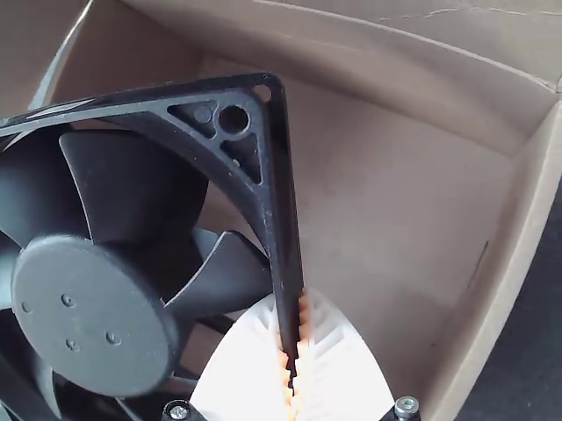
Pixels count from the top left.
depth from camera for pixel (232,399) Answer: 10.2 centimetres
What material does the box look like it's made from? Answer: It looks like it's made of brown cardboard.
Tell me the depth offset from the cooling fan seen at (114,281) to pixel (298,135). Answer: 10.0 centimetres
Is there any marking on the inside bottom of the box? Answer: Yes, there is a short, thin dark line on the bottom near the right side.
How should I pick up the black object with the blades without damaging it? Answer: Hold it by its rigid outer frame and avoid pressing on the blades.
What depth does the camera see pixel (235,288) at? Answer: 13.2 centimetres
